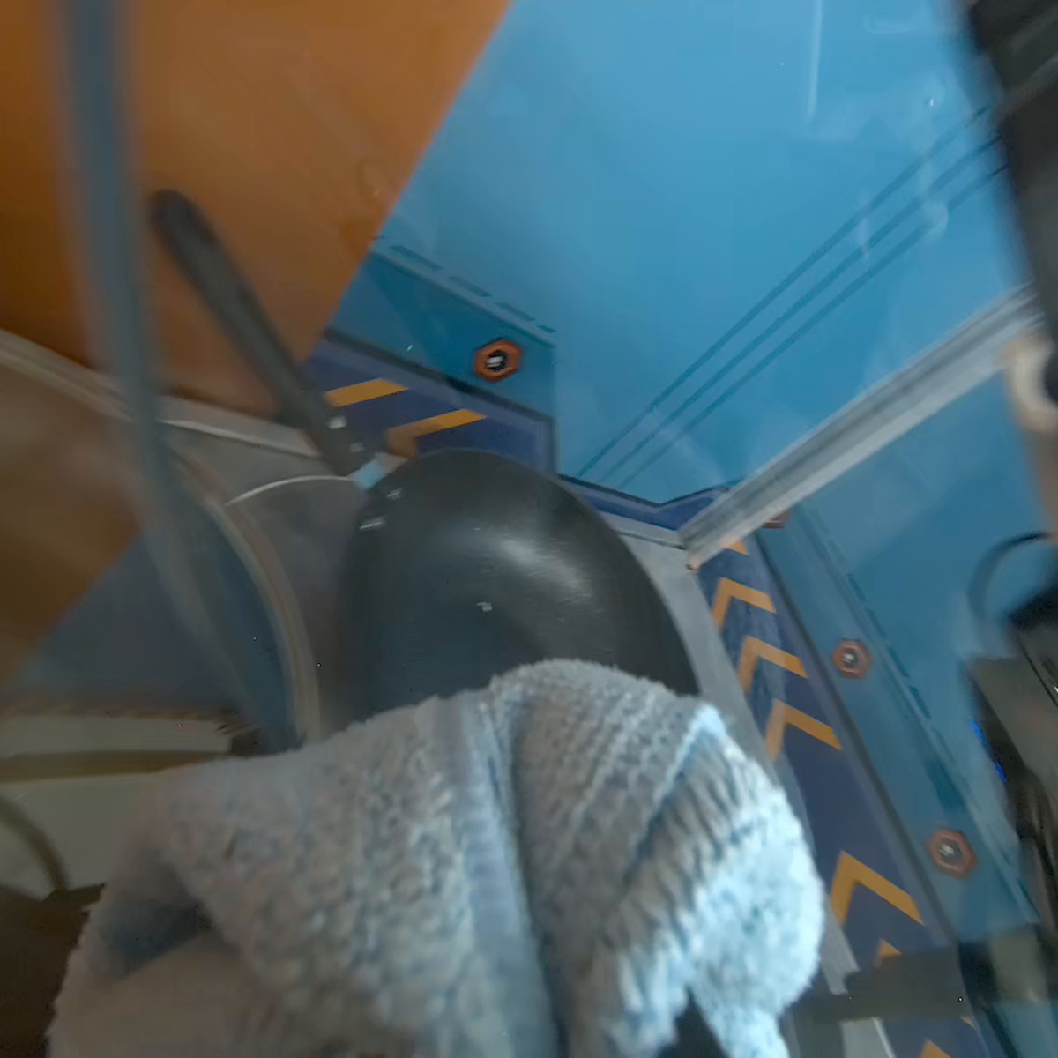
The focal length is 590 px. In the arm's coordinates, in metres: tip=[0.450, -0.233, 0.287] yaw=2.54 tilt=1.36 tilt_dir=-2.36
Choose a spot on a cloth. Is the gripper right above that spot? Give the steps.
Cloth: at (614, 828)
Where the gripper would land: (546, 853)
Error right in the image ≈ -0.017 m, ignoring height (the point only appears right of the landing spot because of the viewpoint)
Error up in the image ≈ -0.009 m, ignoring height (the point only appears above the landing spot because of the viewpoint)
Image right, in the arm's axes = (cos(yaw), sin(yaw)) = (cos(2.54), sin(2.54)) = (-0.824, 0.566)
Image up, in the arm's axes = (-sin(yaw), cos(yaw)) = (-0.566, -0.824)
Move = error right * image right + error up * image up = -0.017 * (-0.824, 0.566) + (-0.009) * (-0.566, -0.824) = (0.019, -0.002) m
Target = tip + move = (0.450, -0.233) + (0.019, -0.002) = (0.469, -0.235) m
Distance to move = sqrt(0.019^2 + (-0.002)^2) = 0.019 m
Lined up (within 0.02 m)? 0.019 < 0.02, so yes
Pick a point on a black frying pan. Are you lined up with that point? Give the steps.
Black frying pan: at (496, 578)
Where the gripper would land: (546, 853)
Error right in the image ≈ 0.147 m, ignoring height (the point only appears left of the landing spot because of the viewpoint)
Error up in the image ≈ 0.299 m
Image right, in the arm's axes = (cos(yaw), sin(yaw)) = (cos(2.54), sin(2.54)) = (-0.824, 0.566)
Image up, in the arm's axes = (-sin(yaw), cos(yaw)) = (-0.566, -0.824)
Move = error right * image right + error up * image up = 0.147 * (-0.824, 0.566) + 0.299 * (-0.566, -0.824) = (-0.290, -0.163) m
Target = tip + move = (0.450, -0.233) + (-0.290, -0.163) = (0.160, -0.396) m
Distance to move = sqrt((-0.290)^2 + (-0.163)^2) = 0.333 m
Lined up (within 0.02 m)? 0.333 >= 0.02, so no
